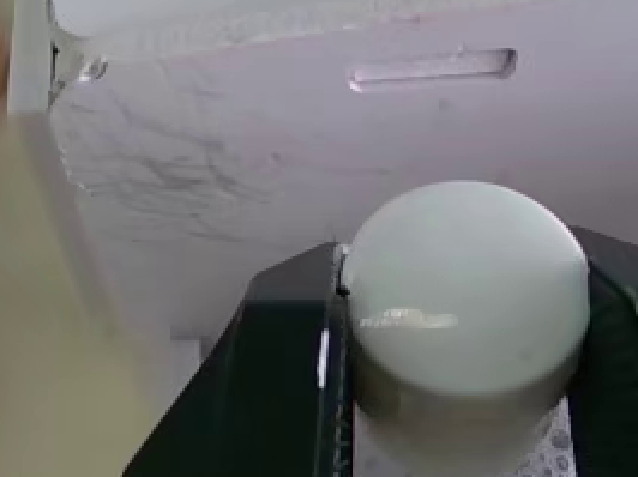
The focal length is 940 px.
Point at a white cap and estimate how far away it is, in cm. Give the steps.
Position in the image: (466, 276)
Edge pixels: (454, 184), (489, 467)
Size in the image = √((489 − 454)² + (467 − 184)²) = 285 px
Physical size ≈ 2.8 cm
Distance from the camera = focal length × physical size ÷ size in the image = 940 × 2.8 ÷ 285 = 9.2 cm
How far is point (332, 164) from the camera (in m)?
0.117
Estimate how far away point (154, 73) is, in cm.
10.3
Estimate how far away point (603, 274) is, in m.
0.083
